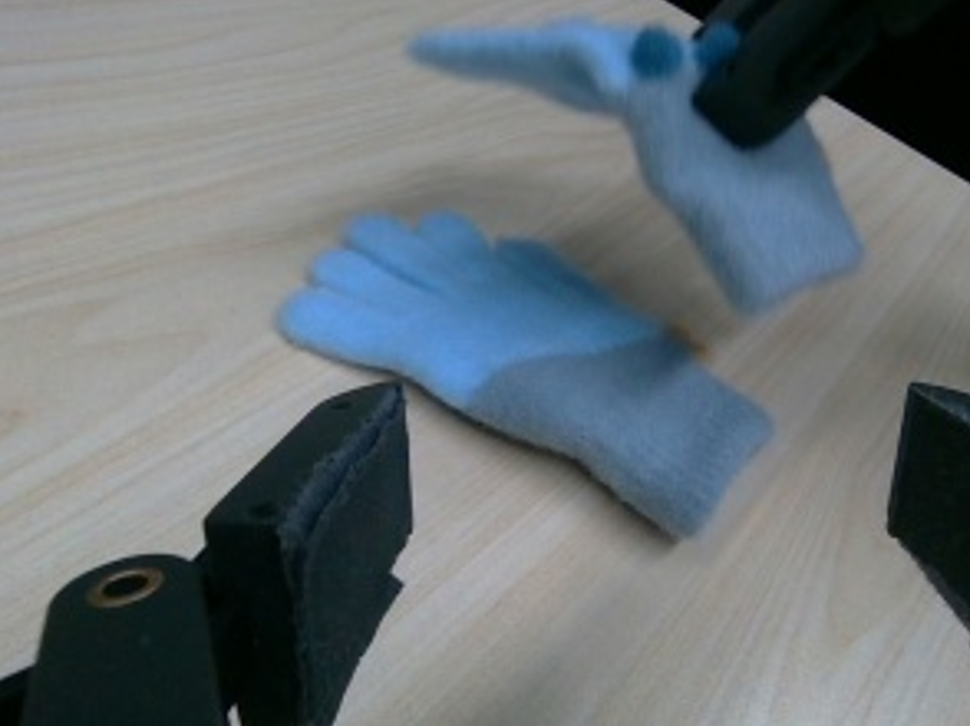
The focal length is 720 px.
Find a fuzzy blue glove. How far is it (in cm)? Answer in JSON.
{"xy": [470, 315], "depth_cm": 19.8}
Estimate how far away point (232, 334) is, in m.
0.179
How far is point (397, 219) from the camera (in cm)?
23.2
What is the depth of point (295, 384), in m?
0.175
